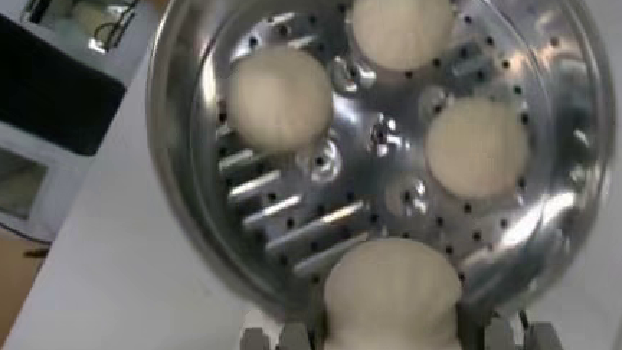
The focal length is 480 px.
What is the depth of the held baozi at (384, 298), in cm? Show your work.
Actual size ~ 6.6 cm
Opposite edges: (324, 298), (458, 298)
Apparent size = 458 - 324 = 134 px
Depth = focal length * actual size / apparent size = 480 * 6.6 / 134 = 23.6 cm
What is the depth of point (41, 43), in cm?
84.4
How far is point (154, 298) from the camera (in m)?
0.475
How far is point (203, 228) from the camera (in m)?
0.301
